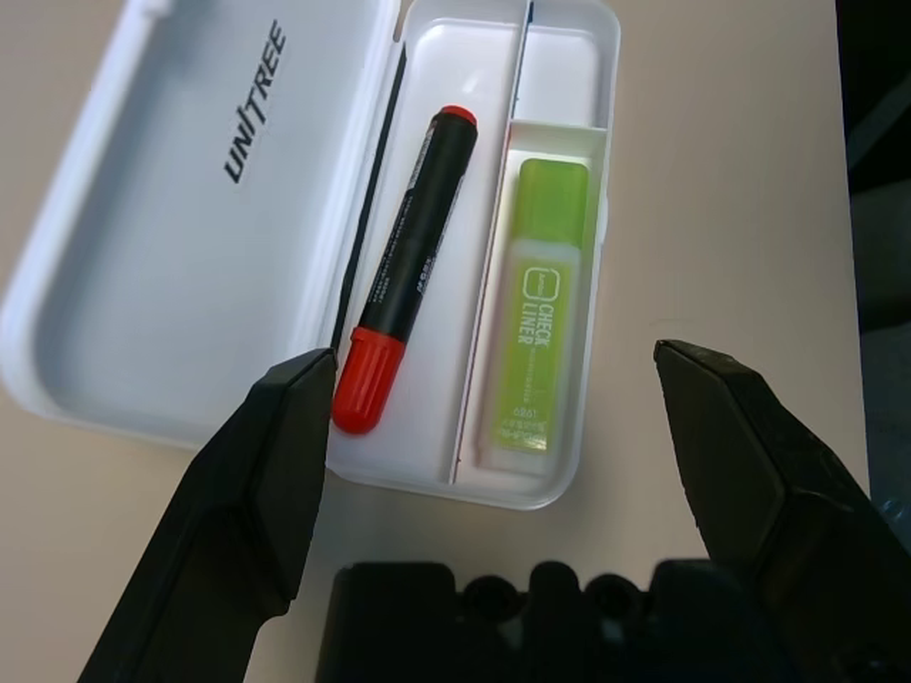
> Measure the width of the light green highlighter at (x=527, y=404) from the image. Tell me briefly.
The real-world width of the light green highlighter at (x=527, y=404) is close to 2.5cm.
> Measure the width of the lid at (x=551, y=195) from the image. Tell me briefly.
The real-world width of the lid at (x=551, y=195) is close to 2.4cm.
> What's the overall length of the light green highlighter at (x=527, y=404)? Tell me briefly.
At its longest, the light green highlighter at (x=527, y=404) measures roughly 11.2cm.
> Checking: how far is the light green highlighter at (x=527, y=404) from my camera right now? Tell me briefly.
The light green highlighter at (x=527, y=404) has a depth from the camera of 18.3cm.
